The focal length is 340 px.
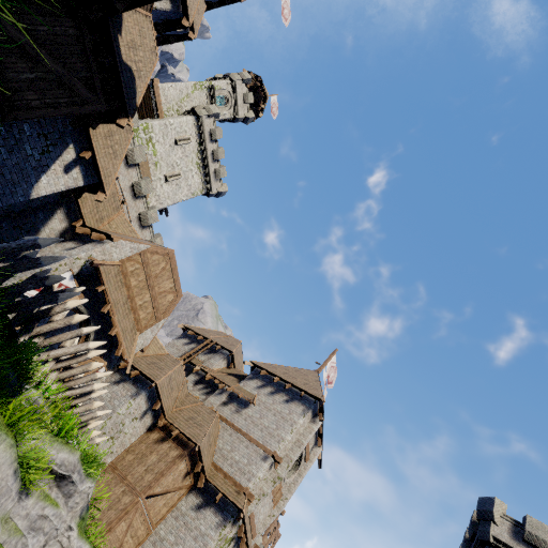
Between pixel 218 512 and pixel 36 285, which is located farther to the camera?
pixel 218 512

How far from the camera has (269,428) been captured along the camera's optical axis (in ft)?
80.1

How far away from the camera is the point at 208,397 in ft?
88.0

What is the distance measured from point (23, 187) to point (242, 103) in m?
43.8

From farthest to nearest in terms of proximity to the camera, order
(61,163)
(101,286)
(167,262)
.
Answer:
1. (167,262)
2. (101,286)
3. (61,163)

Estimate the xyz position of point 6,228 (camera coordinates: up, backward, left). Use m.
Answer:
(2.03, -14.46, 11.84)

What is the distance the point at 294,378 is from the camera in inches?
1130

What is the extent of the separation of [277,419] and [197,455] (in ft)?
21.9

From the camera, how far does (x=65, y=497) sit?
8179 millimetres

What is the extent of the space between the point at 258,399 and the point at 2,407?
845 inches

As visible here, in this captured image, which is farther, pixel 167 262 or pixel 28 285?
pixel 167 262

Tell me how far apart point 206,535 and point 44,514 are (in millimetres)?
14236

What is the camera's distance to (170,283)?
62.9ft

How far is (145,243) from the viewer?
17.0m

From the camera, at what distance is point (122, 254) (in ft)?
52.8

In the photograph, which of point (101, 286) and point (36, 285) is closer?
point (36, 285)

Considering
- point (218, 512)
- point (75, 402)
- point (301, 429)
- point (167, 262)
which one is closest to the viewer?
point (75, 402)

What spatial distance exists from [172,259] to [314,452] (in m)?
19.3

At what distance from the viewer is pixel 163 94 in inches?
1552

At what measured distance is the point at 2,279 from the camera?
283 inches

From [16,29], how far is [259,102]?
5184 cm

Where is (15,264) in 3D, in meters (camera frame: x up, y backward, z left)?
(0.20, -7.15, 5.63)

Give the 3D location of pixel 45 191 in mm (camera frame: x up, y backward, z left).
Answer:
(3230, -12687, 8878)
